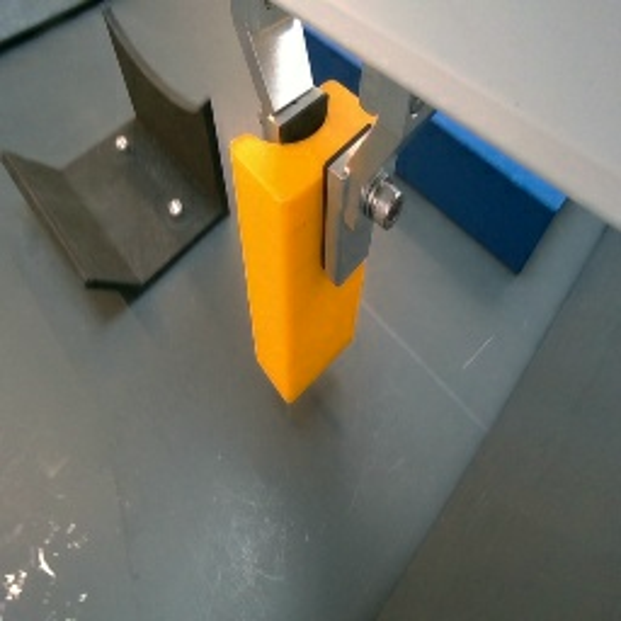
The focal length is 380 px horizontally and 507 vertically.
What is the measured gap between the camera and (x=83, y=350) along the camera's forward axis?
0.242m

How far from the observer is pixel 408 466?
8.38 inches

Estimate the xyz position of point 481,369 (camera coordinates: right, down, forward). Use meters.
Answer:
(0.112, 0.028, 0.237)

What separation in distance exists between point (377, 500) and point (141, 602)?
126 millimetres

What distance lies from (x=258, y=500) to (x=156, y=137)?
0.231 meters

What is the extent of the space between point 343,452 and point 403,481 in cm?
3.5

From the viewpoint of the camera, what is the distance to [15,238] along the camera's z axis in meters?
0.278

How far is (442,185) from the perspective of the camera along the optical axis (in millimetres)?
277

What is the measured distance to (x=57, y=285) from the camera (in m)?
0.262

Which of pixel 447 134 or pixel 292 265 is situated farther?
pixel 447 134

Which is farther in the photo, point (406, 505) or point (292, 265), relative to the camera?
point (406, 505)

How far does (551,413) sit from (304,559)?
141 mm

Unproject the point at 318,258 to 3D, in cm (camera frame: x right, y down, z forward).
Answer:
(0.6, -1.6, 15.3)

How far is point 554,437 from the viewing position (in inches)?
7.32

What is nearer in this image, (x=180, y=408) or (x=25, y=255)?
(x=180, y=408)

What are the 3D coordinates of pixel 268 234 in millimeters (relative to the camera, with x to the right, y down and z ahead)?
(-13, -21, 140)

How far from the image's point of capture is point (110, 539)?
197 millimetres

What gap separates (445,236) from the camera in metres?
0.280

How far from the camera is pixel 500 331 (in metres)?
0.248

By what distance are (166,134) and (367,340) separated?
0.627 feet

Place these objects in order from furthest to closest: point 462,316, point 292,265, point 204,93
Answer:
point 204,93
point 462,316
point 292,265

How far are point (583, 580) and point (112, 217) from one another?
1.012ft

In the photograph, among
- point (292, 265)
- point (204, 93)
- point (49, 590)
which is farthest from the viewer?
point (204, 93)
